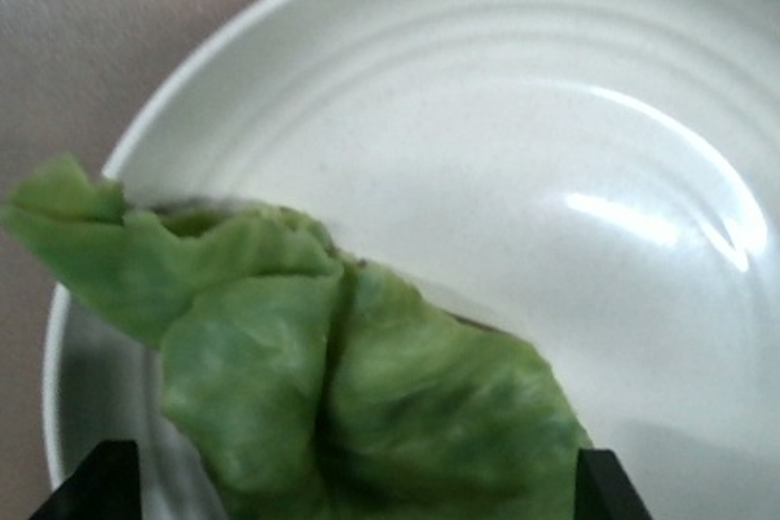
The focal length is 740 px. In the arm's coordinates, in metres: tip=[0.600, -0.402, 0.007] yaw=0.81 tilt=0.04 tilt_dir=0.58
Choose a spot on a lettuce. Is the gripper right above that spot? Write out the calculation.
Lettuce: at (343, 442)
Going straight down, the gripper lands at: (359, 483)
Error right in the picture ≈ -0.003 m
Error up in the picture ≈ 0.014 m
Picture right, in the arm's axes = (cos(yaw), sin(yaw)) = (cos(0.81), sin(0.81)) = (0.689, 0.724)
Picture up, in the arm's axes = (-sin(yaw), cos(yaw)) = (-0.724, 0.689)
Move = error right × picture right + error up × picture up = -0.003 × (0.689, 0.724) + 0.014 × (-0.724, 0.689) = (-0.012, 0.007) m
Goal = tip + move = (0.600, -0.402) + (-0.012, 0.007) = (0.588, -0.395) m
Distance to move = √((-0.012)² + 0.007²) = 0.014 m
Lined up (within 0.02 m)? 0.014 < 0.02, so yes
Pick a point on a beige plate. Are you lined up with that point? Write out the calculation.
Beige plate: at (744, 119)
Going straight down, the gripper lands at: (359, 483)
Error right in the picture ≈ 0.084 m
Error up in the picture ≈ 0.079 m
Picture right, in the arm's axes = (cos(yaw), sin(yaw)) = (cos(0.81), sin(0.81)) = (0.689, 0.724)
Picture up, in the arm's axes = (-sin(yaw), cos(yaw)) = (-0.724, 0.689)
Move = error right × picture right + error up × picture up = 0.084 × (0.689, 0.724) + 0.079 × (-0.724, 0.689) = (0.001, 0.115) m
Goal = tip + move = (0.600, -0.402) + (0.001, 0.115) = (0.601, -0.287) m
Distance to move = √(0.001² + 0.115²) = 0.115 m
Lined up (within 0.02 m)? 0.115 ≥ 0.02, so no
